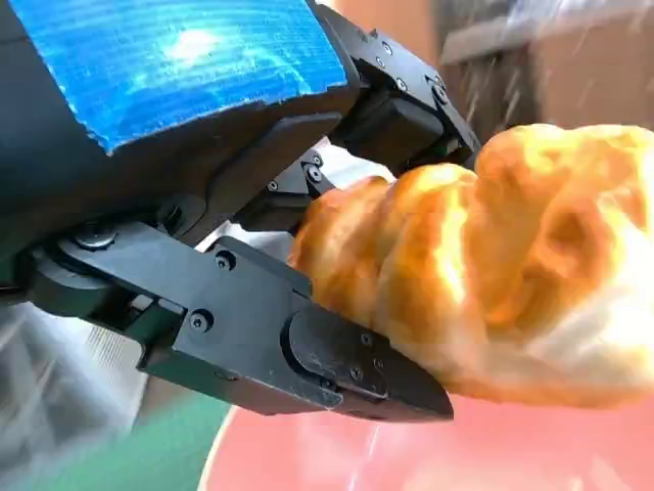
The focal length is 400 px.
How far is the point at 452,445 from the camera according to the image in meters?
0.22

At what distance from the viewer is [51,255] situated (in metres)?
0.06

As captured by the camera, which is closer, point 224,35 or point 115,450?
point 224,35

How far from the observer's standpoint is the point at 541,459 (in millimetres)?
205

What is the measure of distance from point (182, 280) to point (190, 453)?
0.28 meters

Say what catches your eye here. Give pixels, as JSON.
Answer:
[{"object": "bread", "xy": [491, 266]}]

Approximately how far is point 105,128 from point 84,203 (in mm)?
12

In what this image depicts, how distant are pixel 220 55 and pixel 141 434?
1.156 ft

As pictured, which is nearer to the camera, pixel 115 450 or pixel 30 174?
pixel 30 174

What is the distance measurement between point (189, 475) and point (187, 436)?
3.9 centimetres

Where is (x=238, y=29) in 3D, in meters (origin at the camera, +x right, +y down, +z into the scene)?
(-0.014, -0.035, 0.063)

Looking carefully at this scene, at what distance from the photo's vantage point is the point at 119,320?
0.231 ft

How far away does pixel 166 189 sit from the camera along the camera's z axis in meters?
0.07

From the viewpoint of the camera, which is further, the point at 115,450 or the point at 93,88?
the point at 115,450

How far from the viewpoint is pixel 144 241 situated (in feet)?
0.22

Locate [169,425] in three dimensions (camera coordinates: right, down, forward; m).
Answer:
(-0.129, 0.146, 0.329)

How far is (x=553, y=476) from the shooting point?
0.649 feet

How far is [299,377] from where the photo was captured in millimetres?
76
